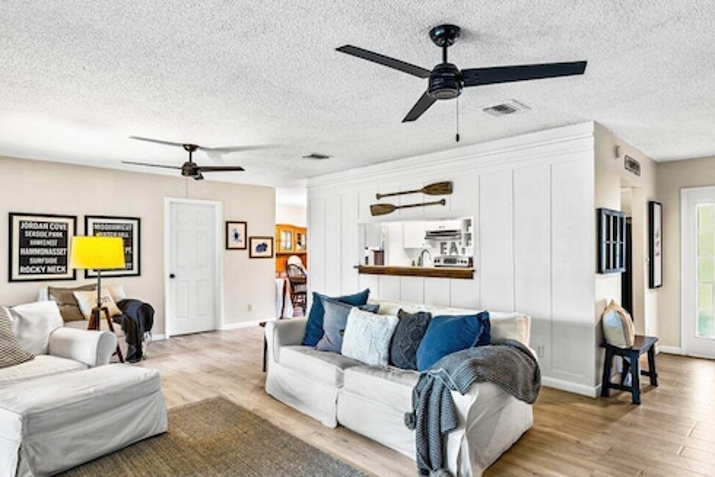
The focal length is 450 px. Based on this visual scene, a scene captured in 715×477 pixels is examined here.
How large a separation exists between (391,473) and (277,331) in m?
1.69

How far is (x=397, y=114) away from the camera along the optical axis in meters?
3.73

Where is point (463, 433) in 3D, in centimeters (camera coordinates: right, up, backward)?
(58, -106, -241)

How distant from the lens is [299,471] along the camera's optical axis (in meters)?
2.58

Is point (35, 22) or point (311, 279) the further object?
point (311, 279)

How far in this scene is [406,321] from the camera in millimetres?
3322

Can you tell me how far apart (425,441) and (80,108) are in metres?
3.50

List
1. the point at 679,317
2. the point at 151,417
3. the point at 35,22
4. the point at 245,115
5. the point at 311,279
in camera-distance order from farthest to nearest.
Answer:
the point at 311,279 → the point at 679,317 → the point at 245,115 → the point at 151,417 → the point at 35,22

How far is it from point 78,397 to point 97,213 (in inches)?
156

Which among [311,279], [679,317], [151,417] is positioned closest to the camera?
[151,417]

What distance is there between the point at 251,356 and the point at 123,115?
9.76 feet

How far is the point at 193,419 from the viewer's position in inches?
133

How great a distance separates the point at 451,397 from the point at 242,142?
133 inches

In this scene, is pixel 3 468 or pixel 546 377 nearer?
pixel 3 468

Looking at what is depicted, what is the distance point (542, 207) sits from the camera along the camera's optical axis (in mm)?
4206

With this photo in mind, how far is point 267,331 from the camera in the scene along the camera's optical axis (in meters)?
4.00

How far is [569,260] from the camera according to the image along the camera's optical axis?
13.1 ft

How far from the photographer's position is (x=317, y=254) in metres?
6.62

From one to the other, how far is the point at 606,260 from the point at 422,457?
8.35ft

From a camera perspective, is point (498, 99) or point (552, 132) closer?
point (498, 99)

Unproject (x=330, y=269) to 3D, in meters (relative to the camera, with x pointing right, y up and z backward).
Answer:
(-0.38, -0.44, -6.41)

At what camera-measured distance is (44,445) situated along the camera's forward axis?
8.17 feet

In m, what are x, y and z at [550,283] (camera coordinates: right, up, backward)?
(1.79, -0.42, -4.12)
